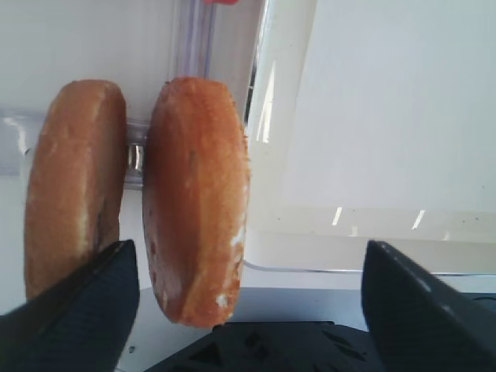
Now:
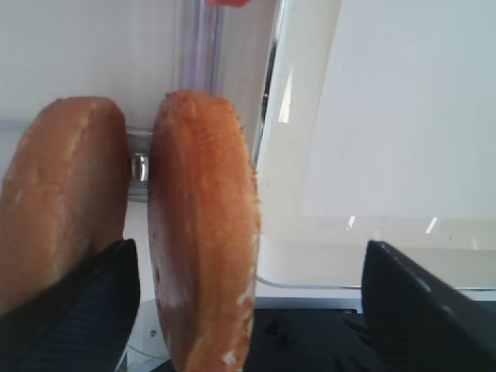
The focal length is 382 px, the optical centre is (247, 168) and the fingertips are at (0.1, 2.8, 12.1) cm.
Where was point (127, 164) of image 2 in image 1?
[125, 152]
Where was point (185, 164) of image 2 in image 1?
[186, 130]
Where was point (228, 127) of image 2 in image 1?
[222, 100]
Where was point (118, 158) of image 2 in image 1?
[121, 140]
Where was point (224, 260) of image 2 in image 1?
[221, 205]
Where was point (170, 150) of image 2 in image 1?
[170, 127]
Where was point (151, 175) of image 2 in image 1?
[146, 162]
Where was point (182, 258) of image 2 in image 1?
[183, 212]
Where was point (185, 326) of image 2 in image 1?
[184, 269]
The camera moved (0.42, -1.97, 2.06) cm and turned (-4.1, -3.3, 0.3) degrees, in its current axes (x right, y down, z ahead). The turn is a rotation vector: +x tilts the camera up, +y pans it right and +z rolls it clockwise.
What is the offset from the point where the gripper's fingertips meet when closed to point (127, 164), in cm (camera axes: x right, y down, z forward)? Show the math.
Same point in image 1: (125, 152)
Lens distortion: small
Corrected for the turn = (125, 152) rotated by (4.1, 3.3, -0.3) degrees = (148, 126)
Shift in y = 126 - 164 = -38 px
Pixels from centre = 126 - 168 = -42 px
Depth = (focal length × move down - pixels from centre × move ahead) / shift = (382 × (-1.97) - (-42) × 2.06) / (-38) = (-752.54 - (-86.52)) / (-38) = -666.02 / (-38) = 17.5 cm
Right of the camera = (x - centre x) × depth / focal length = (127 - 247) × 17.5 / 382 = -5.5 cm
Down from the camera = (y - centre y) × depth / focal length = (164 - 168) × 17.5 / 382 = -0.2 cm
From the fingertips = (right, down, depth) - fingertips = (-5.5, -0.2, 17.5) - (0.1, 2.8, 12.1) = (-5.6, -3.0, 5.4) cm
Would closing now pinch that exact spot? no
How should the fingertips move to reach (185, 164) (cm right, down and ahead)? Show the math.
Same point in image 1: (186, 130)
Lens distortion: small
Corrected for the turn = (186, 130) rotated by (4.1, 3.3, -0.3) degrees = (208, 103)
Shift in y = 103 - 164 = -61 px
Pixels from centre = 103 - 168 = -65 px
Depth = (focal length × move down - pixels from centre × move ahead) / shift = (382 × (-1.97) - (-65) × 2.06) / (-61) = (-752.54 - (-133.9)) / (-61) = -618.64 / (-61) = 10.1 cm
Right of the camera = (x - centre x) × depth / focal length = (185 - 247) × 10.1 / 382 = -1.6 cm
Down from the camera = (y - centre y) × depth / focal length = (164 - 168) × 10.1 / 382 = -0.1 cm
From the fingertips = (right, down, depth) - fingertips = (-1.6, -0.1, 10.1) - (0.1, 2.8, 12.1) = (-1.7, -2.9, -2.0) cm
Would closing now pinch that exact spot? no
